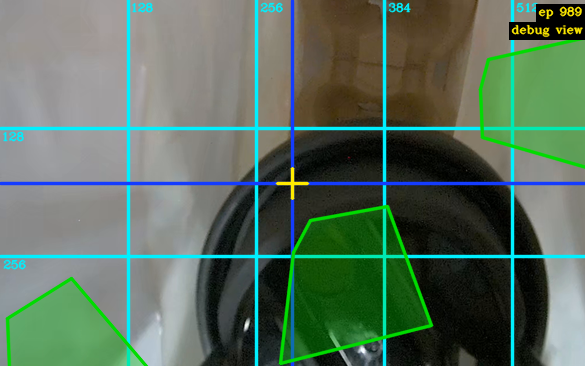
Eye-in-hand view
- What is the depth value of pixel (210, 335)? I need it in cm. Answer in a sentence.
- I'd estimate 10.2 cm.
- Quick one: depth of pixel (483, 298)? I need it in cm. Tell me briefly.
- Somewhere near 8.3 cm.
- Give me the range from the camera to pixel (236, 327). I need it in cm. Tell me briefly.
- Roughly 9.2 cm.
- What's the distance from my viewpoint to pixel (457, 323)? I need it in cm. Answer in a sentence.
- Its depth is about 8.6 cm.
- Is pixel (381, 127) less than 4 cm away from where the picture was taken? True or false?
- false
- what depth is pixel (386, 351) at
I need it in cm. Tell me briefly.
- Around 9.0 cm.
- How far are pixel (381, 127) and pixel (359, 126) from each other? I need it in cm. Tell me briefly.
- 0.5 cm or so.
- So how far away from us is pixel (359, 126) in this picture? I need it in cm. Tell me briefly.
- Depth: 8.9 cm.
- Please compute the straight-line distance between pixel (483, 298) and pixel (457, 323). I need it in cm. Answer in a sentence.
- I'd say 0.8 cm.
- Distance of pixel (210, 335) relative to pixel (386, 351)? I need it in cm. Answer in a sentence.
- That's roughly 4.2 cm.
